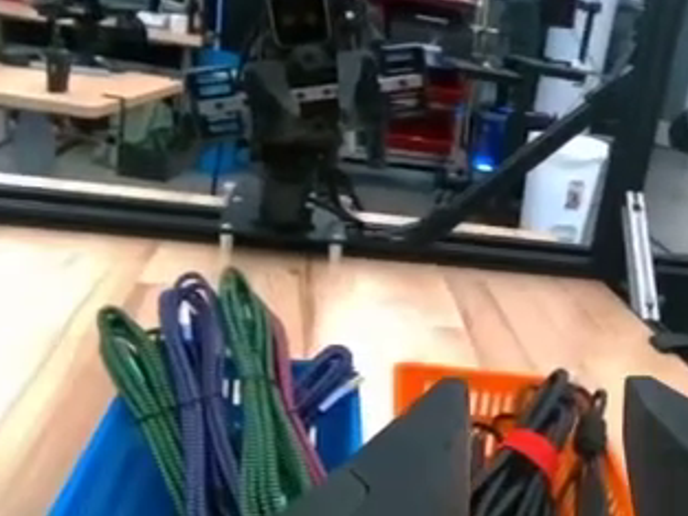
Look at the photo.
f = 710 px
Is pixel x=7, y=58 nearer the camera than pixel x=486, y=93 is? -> Yep
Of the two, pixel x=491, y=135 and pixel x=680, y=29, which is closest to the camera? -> When pixel x=491, y=135 and pixel x=680, y=29 are compared by distance to the camera, the closer is pixel x=680, y=29.
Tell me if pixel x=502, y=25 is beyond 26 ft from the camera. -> Nope
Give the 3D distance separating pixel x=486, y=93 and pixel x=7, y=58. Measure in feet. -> The 3D distance between pixel x=486, y=93 and pixel x=7, y=58 comes to 7.2 ft.
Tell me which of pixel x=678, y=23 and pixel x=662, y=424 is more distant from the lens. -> Ranking pixel x=678, y=23 and pixel x=662, y=424 by depth, the farther comes out as pixel x=678, y=23.
